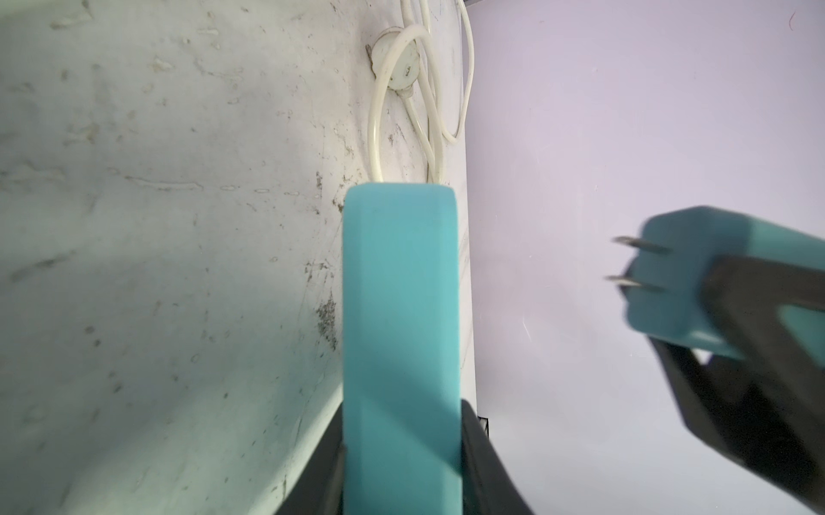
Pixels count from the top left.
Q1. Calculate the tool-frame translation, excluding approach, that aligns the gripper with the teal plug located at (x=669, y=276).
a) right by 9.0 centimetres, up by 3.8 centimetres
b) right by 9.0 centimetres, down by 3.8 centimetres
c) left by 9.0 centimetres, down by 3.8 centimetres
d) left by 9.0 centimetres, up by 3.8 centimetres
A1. a)

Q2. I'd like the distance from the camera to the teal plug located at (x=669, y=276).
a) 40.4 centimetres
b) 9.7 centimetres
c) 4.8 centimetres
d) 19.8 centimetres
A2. b)

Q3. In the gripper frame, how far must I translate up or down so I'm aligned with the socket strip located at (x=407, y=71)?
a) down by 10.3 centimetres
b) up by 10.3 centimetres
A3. b)

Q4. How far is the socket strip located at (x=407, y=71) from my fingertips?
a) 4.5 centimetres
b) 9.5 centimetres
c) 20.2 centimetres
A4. c)

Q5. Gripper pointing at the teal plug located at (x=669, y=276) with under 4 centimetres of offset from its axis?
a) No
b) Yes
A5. a)

